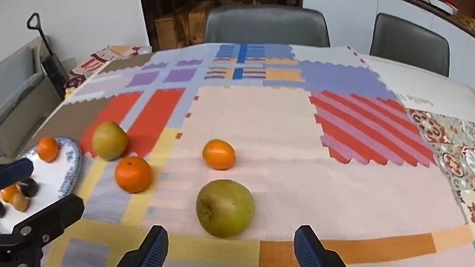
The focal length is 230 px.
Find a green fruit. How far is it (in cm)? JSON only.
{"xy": [224, 203], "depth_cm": 17.0}
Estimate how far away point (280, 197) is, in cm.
22.1
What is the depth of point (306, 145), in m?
0.270
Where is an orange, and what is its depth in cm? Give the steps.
Location: (218, 153)
Edge pixels: (202, 149), (235, 160)
Apparent span = sqrt((235 - 202)^2 + (160 - 149)^2) = 35 px
True span: about 3.6 cm
Distance from the camera = focal length * true span / apparent span = 230 * 3.6 / 35 = 23.7 cm
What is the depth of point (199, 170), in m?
0.252
